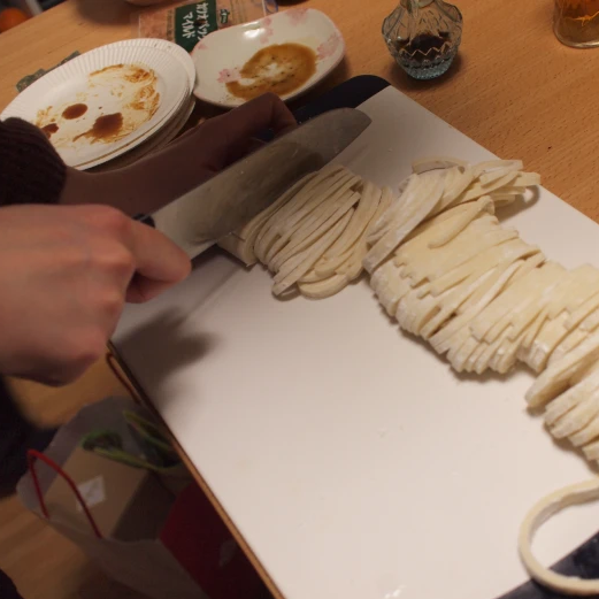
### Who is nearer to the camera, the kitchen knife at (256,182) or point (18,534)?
kitchen knife at (256,182)

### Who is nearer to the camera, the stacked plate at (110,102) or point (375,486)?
point (375,486)

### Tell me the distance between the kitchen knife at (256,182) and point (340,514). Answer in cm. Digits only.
27.4

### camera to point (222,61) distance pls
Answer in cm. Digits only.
89.0

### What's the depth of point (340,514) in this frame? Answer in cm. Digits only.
60.1

